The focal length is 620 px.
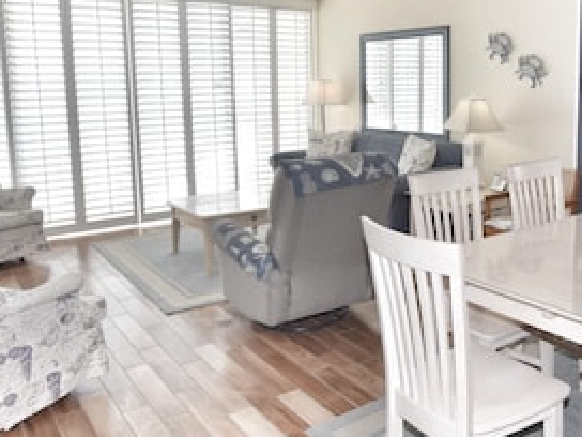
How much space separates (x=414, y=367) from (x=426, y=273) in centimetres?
36

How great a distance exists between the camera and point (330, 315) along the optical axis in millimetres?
3910

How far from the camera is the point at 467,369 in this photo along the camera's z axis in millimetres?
1719

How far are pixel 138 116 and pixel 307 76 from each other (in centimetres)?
208

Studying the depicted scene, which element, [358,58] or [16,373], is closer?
[16,373]

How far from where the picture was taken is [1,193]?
5428mm

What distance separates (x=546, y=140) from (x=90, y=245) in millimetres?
4104

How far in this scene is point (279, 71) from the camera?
7.19m

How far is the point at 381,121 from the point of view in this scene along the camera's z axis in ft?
21.4

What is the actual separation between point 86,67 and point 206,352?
3.69 meters

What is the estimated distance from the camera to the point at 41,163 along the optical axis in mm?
6140

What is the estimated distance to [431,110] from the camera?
5846 millimetres

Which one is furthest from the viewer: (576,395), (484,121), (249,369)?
(484,121)

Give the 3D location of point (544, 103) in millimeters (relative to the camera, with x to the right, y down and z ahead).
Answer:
(2042, -917, 4651)

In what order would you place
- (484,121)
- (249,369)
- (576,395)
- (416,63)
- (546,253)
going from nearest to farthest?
(546,253) → (576,395) → (249,369) → (484,121) → (416,63)

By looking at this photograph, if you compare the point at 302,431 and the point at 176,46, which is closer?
the point at 302,431

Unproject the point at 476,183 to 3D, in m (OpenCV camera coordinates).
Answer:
(0.90, -0.17, 2.87)

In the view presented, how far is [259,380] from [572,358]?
5.26 ft

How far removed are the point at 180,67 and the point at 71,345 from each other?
4.13 meters

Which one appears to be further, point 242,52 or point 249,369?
point 242,52

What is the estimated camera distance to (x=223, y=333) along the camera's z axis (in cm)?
378

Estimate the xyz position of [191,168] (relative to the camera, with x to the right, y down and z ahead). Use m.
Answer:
(-1.03, -0.57, 6.88)

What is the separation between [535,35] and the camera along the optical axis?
4626 mm
